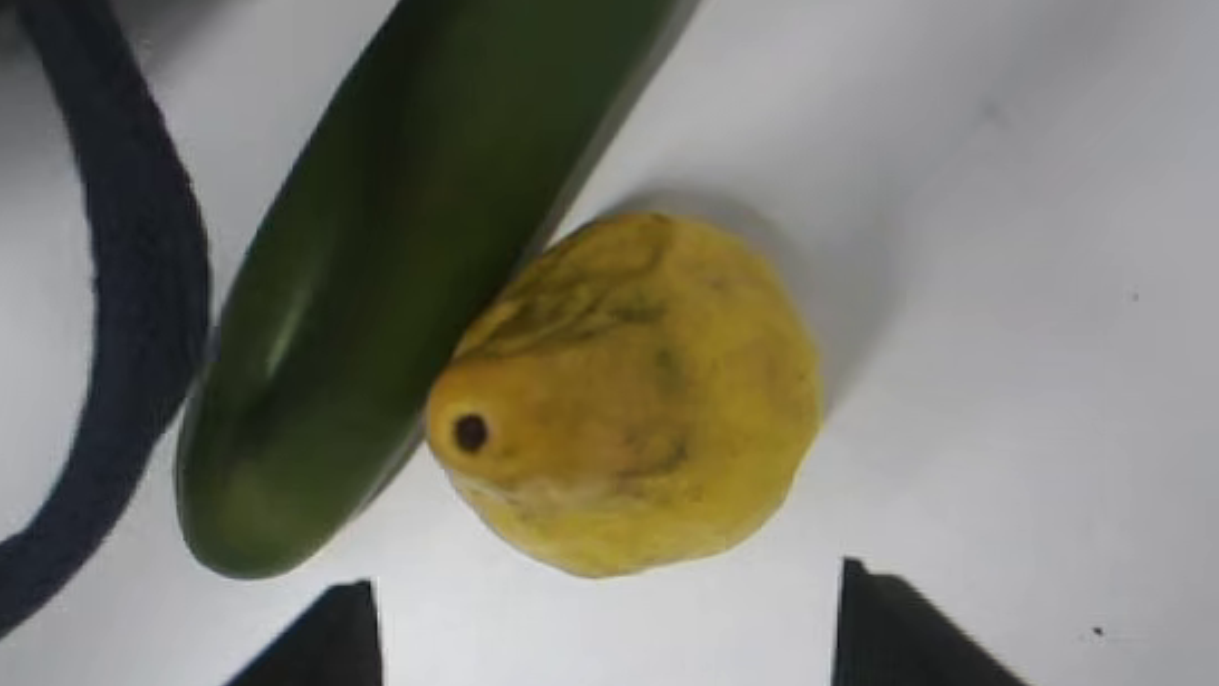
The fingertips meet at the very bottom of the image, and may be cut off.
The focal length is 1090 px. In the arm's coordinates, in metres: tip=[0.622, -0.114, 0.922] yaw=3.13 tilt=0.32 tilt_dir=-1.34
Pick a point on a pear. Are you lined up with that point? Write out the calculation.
Pear: pixel (639, 389)
Spot straight below the gripper: (630, 534)
Error right in the picture ≈ 0.002 m
Error up in the picture ≈ 0.025 m
Picture right, in the arm's axes = (cos(yaw), sin(yaw)) = (cos(3.13), sin(3.13)) = (-1.000, 0.012)
Picture up, in the arm's axes = (-sin(yaw), cos(yaw)) = (-0.012, -1.000)
Move = error right × picture right + error up × picture up = 0.002 × (-1.000, 0.012) + 0.025 × (-0.012, -1.000) = (-0.002, -0.025) m
New position = tip + move = (0.622, -0.114) + (-0.002, -0.025) = (0.620, -0.139) m
Distance to move = √((-0.002)² + (-0.025)²) = 0.025 m
Lined up (within 0.02 m)? 0.025 ≥ 0.02, so no
